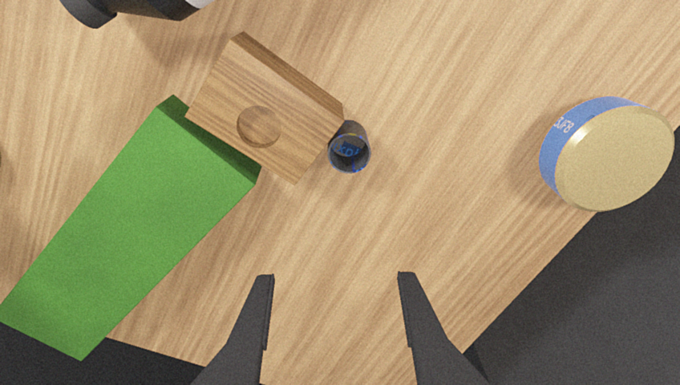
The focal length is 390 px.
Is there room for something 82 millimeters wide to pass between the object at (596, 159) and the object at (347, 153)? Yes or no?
Yes
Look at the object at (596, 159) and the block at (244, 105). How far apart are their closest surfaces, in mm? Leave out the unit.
161
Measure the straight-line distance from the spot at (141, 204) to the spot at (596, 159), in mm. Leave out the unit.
334
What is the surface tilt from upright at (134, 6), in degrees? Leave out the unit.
34
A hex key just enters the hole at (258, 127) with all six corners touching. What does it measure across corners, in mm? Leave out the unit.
29
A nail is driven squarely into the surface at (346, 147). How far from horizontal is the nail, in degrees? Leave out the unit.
90
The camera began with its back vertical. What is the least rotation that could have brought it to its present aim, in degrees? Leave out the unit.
62
